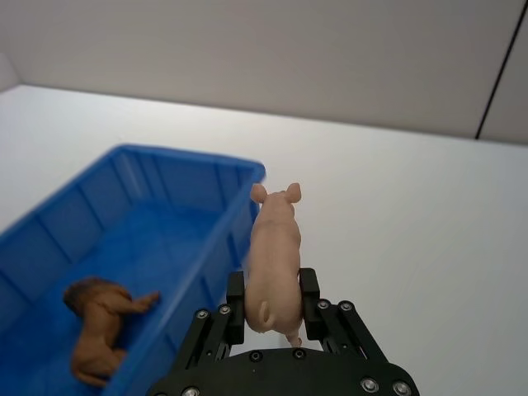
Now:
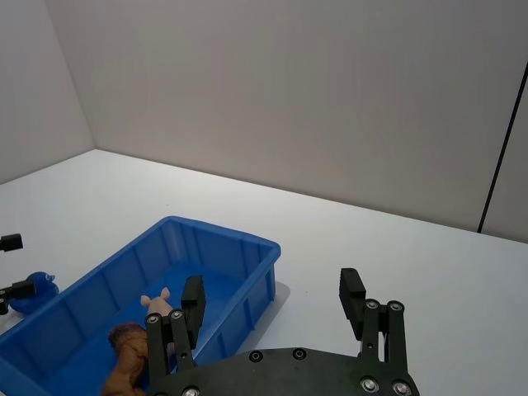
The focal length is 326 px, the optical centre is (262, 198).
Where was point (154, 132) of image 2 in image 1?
[92, 56]
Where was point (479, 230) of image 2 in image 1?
[477, 137]
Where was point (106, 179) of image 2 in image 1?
[41, 118]
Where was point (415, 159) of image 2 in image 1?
[409, 59]
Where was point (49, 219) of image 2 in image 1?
out of view
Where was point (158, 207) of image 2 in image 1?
[109, 143]
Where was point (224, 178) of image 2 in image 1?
[185, 106]
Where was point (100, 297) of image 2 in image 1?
[42, 250]
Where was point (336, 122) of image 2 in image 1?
[314, 19]
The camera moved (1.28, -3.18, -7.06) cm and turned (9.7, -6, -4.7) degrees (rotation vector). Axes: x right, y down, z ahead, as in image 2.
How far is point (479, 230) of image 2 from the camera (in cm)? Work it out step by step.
Same point in image 1: (477, 137)
Lens distortion: small
Corrected for the turn = (477, 137) rotated by (-9.7, 6, 4.7) degrees = (529, 211)
Parallax in x = 529 - 479 = 50 px
Pixels from centre = 529 - 262 = 267 px
Depth = (focal length * move right - pixels from centre * move ahead) / parallax = (326 * 1.28 - 267 * (-7.06)) / 50 = (417.28 - (-1885.02)) / 50 = 2302.3 / 50 = 46.0 cm
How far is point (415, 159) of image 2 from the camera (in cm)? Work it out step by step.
Same point in image 1: (409, 59)
Lens distortion: small
Corrected for the turn = (409, 59) rotated by (-9.7, 6, 4.7) degrees = (452, 128)
Parallax in x = 452 - 415 = 37 px
Pixels from centre = 452 - 262 = 190 px
Depth = (focal length * move right - pixels from centre * move ahead) / parallax = (326 * 1.28 - 190 * (-7.06)) / 37 = (417.28 - (-1341.4)) / 37 = 1758.68 / 37 = 47.5 cm
